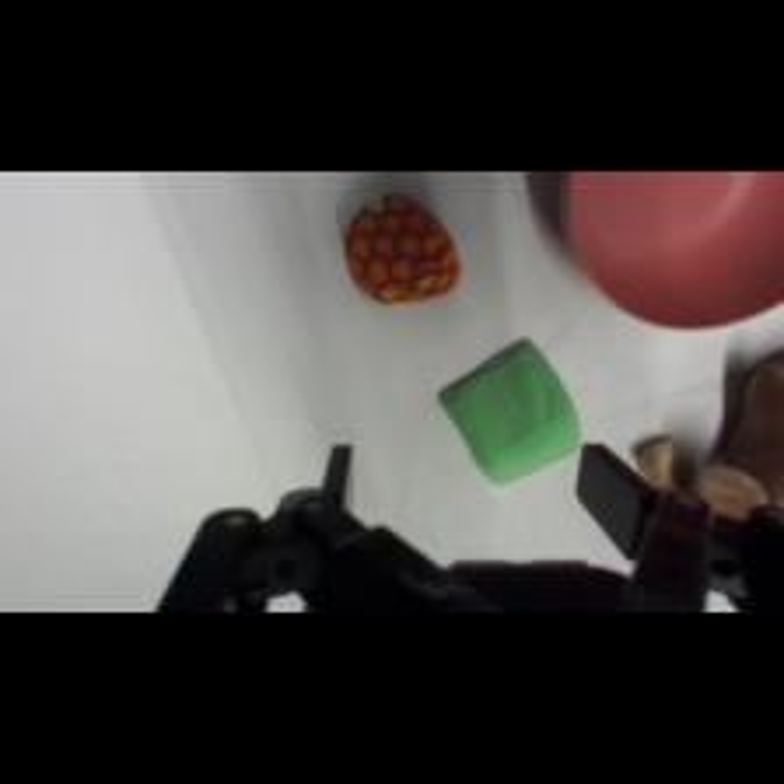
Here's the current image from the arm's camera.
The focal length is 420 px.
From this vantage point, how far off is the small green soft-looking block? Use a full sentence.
In this image, the depth of the small green soft-looking block is roughly 302 millimeters.

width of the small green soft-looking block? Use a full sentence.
A gripper closing on the small green soft-looking block needs an opening of about 76 millimeters.

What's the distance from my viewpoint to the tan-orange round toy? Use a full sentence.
The z-distance from the camera to the tan-orange round toy is 244 millimeters.

